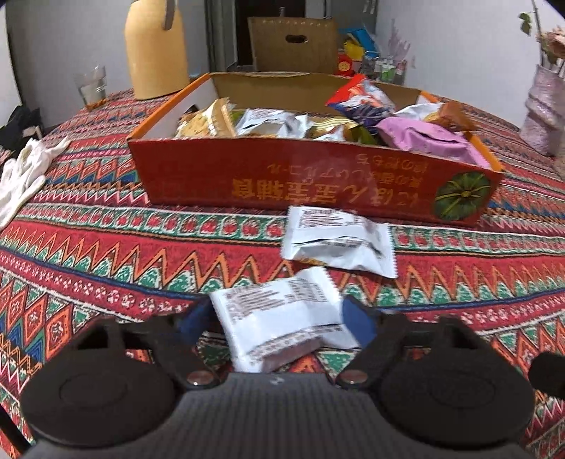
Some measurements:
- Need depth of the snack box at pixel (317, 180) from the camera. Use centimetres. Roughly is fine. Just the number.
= 19
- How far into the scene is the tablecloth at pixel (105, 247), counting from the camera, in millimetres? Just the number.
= 195
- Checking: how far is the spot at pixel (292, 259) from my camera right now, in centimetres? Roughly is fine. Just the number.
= 18
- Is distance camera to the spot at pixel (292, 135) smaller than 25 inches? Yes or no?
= Yes.
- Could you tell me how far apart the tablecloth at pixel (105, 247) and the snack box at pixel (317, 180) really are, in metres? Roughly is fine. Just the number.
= 0.19
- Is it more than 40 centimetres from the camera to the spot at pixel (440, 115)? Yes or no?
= No.
